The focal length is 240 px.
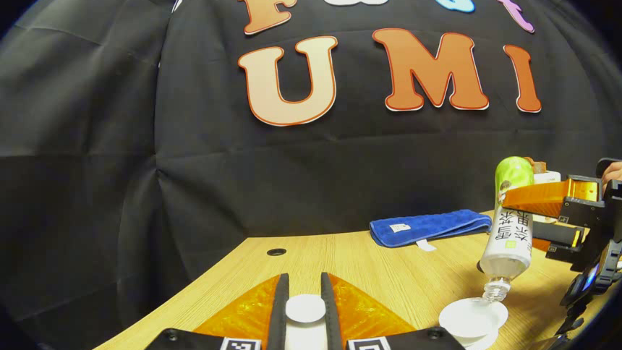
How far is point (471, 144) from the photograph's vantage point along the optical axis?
60.9cm

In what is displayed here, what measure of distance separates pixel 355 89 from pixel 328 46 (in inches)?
7.36

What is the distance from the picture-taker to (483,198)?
0.636m

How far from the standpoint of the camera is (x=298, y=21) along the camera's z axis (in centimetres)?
63.2

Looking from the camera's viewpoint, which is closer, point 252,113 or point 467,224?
point 467,224

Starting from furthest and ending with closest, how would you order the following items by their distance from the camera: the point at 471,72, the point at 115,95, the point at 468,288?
1. the point at 471,72
2. the point at 115,95
3. the point at 468,288

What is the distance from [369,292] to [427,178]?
1.488 feet

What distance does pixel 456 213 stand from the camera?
2.005 ft

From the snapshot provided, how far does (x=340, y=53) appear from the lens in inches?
24.87

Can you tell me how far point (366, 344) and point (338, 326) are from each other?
0.022 meters

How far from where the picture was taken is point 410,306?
11.60 inches

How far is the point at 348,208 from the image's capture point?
28.60 inches

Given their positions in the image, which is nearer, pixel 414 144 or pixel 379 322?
pixel 379 322

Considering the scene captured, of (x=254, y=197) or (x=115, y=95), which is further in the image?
(x=254, y=197)

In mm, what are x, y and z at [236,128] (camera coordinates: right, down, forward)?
(-246, -176, 721)

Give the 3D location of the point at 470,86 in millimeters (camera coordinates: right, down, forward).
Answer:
(516, -322, 563)

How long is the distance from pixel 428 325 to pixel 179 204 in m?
0.780

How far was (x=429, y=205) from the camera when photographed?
2.224 feet

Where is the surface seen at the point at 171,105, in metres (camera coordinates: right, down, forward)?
(-0.475, -0.275, 0.658)

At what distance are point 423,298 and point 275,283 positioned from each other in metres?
0.323

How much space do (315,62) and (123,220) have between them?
771 mm

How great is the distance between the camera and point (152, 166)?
0.620 m

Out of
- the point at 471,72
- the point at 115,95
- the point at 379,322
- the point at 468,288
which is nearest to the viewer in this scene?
the point at 379,322
